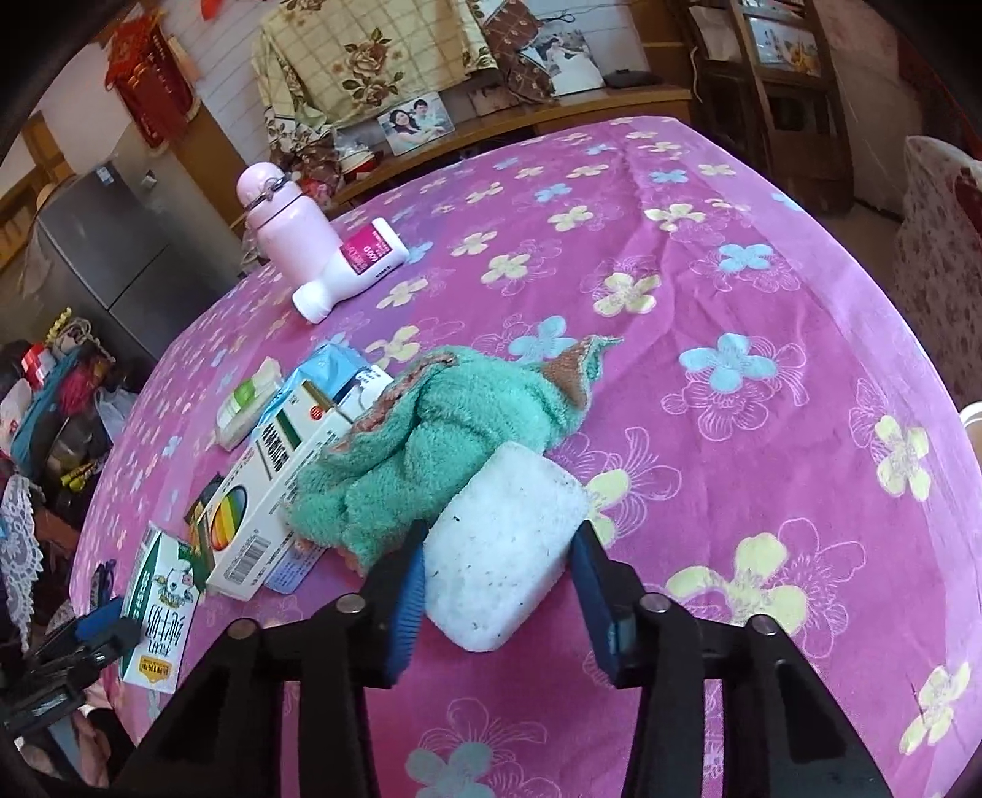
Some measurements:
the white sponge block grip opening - 3.9cm
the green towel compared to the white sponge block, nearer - the white sponge block
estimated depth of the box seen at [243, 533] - 13.1cm
